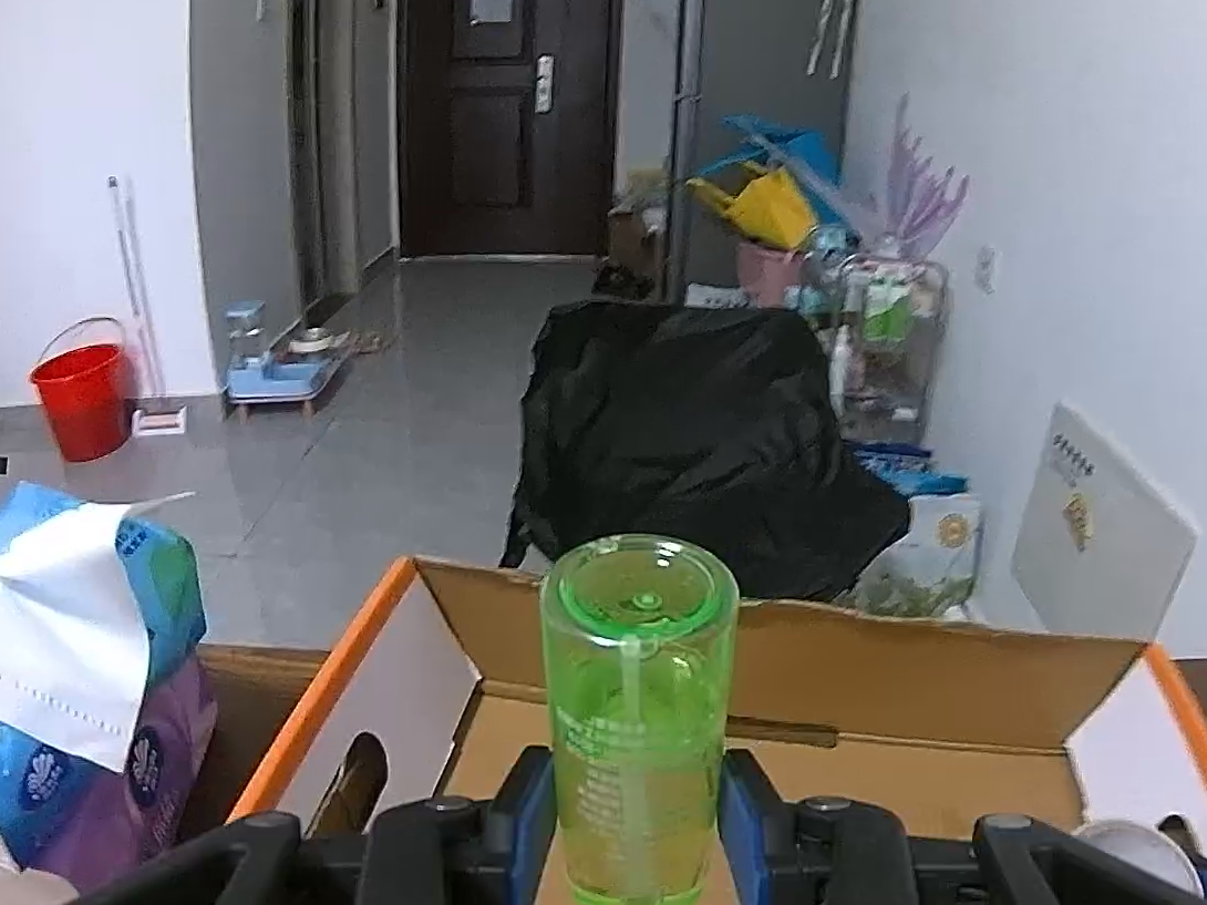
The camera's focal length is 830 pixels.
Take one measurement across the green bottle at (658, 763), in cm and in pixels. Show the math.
Real size ≈ 2.7 cm
Endpoints: (554, 753), (720, 769)
Size in pixels = √((720 − 554)² + (769 − 753)²) = 167 px
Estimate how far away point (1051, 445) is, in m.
1.263
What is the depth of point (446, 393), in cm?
261.9
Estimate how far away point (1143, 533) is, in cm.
100.2
